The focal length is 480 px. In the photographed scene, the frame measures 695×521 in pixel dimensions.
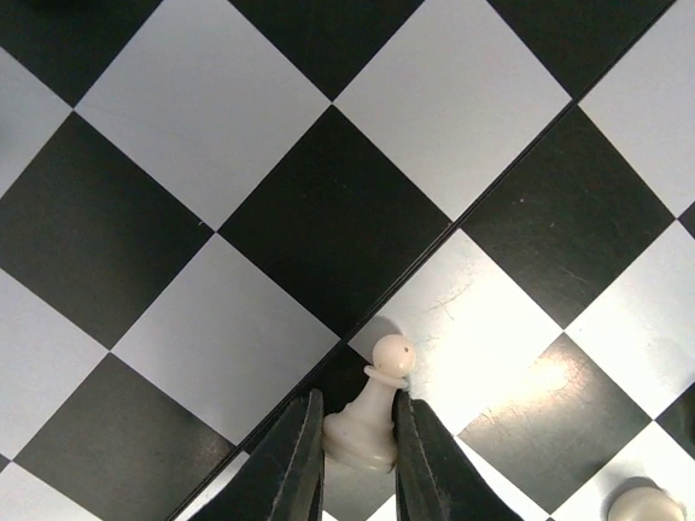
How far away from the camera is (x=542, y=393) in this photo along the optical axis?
9.8cm

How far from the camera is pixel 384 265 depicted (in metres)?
0.091

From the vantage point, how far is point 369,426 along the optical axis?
89 millimetres

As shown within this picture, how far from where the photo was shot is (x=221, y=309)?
0.298 ft

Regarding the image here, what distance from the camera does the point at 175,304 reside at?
0.090 m

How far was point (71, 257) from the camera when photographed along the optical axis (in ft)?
0.286

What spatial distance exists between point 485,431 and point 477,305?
0.028 m

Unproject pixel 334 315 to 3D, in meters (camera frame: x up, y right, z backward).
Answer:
(-0.011, -0.002, -0.092)

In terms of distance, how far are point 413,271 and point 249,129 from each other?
0.040 meters

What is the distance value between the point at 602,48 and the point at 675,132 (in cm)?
2.2

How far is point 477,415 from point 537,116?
0.061 meters

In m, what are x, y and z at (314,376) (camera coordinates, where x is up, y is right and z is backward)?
(-0.023, -0.007, -0.095)

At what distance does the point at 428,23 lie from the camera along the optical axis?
3.23 inches

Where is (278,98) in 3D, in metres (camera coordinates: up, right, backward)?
(0.029, -0.012, -0.083)

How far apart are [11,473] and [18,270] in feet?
0.140

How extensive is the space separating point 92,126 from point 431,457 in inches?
3.06

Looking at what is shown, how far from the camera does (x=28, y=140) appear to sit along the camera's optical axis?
83mm

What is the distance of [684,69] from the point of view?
0.086m
